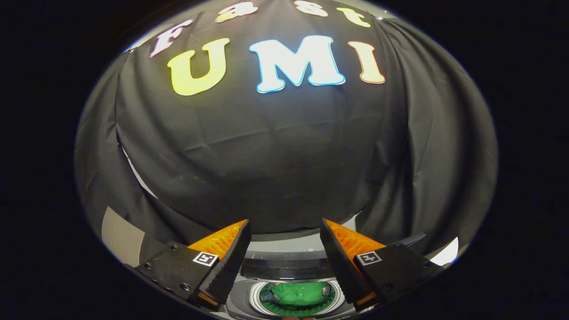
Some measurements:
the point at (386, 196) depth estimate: 0.782 m.
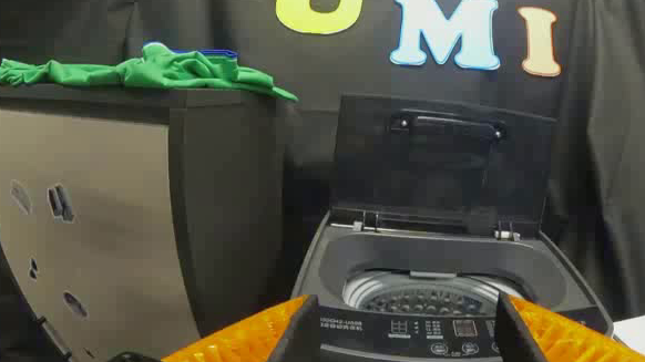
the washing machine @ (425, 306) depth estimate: 0.487 m.
